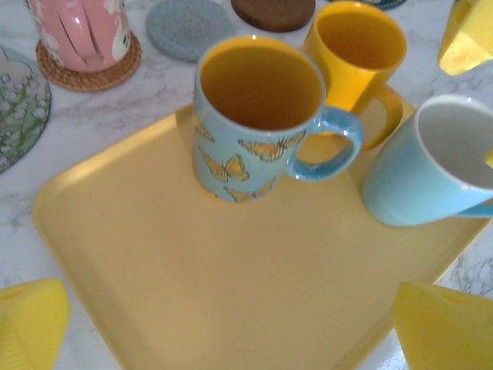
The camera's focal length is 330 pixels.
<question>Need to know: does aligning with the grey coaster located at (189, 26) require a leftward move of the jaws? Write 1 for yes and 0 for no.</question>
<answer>1</answer>
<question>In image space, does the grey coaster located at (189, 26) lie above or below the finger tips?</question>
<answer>above</answer>
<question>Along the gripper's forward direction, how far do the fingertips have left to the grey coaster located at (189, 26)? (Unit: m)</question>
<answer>approximately 0.358 meters</answer>
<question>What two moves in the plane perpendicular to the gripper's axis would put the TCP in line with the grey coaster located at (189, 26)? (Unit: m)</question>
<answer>left by 0.051 meters / up by 0.060 meters</answer>
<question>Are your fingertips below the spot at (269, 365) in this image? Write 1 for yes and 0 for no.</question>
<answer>0</answer>
